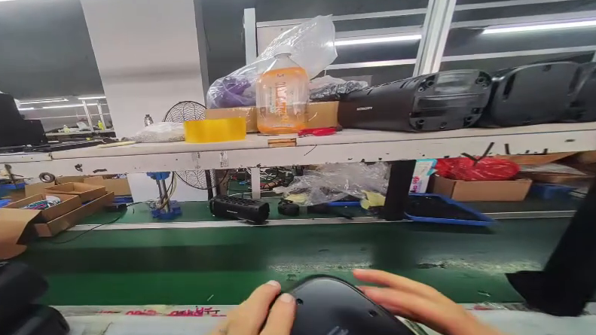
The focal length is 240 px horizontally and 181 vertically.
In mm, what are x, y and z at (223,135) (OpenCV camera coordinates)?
(-124, -73, 387)

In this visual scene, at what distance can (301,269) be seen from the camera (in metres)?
0.64

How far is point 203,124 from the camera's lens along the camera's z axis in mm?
376

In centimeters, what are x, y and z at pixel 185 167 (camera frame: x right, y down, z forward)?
(-18.0, -0.2, 35.7)

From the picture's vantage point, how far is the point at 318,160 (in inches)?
16.18

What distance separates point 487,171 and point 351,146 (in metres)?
1.21

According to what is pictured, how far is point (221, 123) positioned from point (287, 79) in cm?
16.3

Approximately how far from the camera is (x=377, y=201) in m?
1.10

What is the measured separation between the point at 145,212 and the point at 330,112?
0.94 meters

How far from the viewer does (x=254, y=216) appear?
848mm

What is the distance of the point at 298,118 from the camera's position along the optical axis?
476 mm

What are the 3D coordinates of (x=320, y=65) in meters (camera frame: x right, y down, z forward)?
(0.046, -0.332, 0.662)

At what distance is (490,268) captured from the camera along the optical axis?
2.539 feet

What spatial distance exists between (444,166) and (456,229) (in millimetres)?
457

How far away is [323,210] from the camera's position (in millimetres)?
1074

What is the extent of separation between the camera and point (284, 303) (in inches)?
6.65
